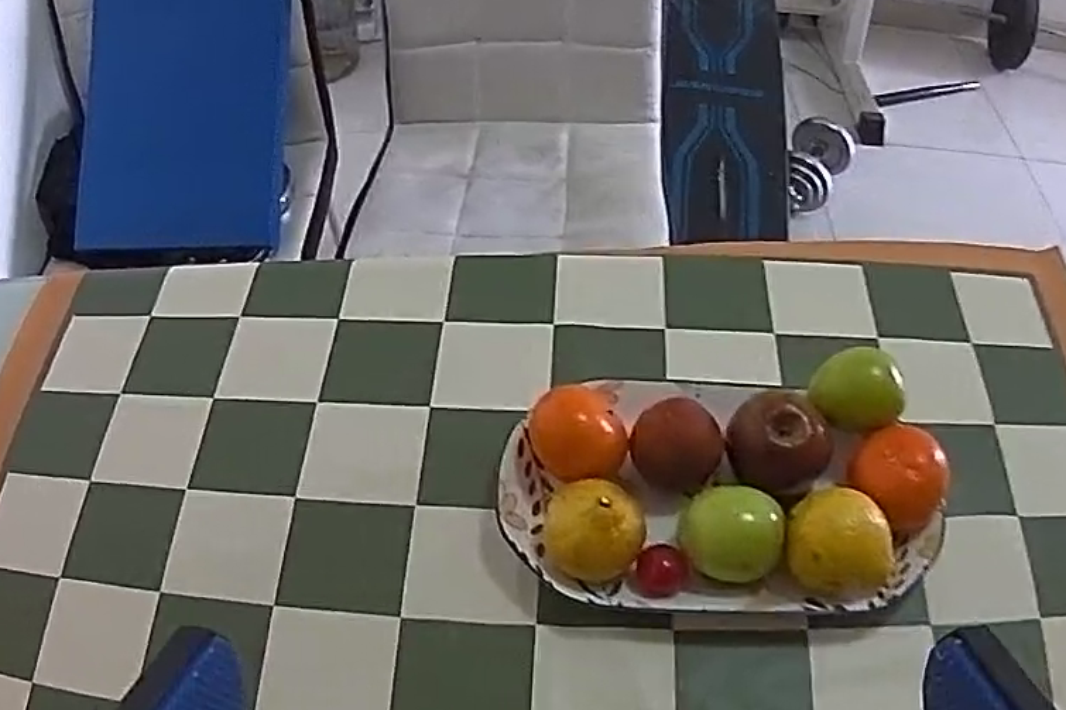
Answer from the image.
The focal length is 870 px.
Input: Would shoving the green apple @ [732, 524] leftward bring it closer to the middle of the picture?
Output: yes
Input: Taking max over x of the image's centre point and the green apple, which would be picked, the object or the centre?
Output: the object
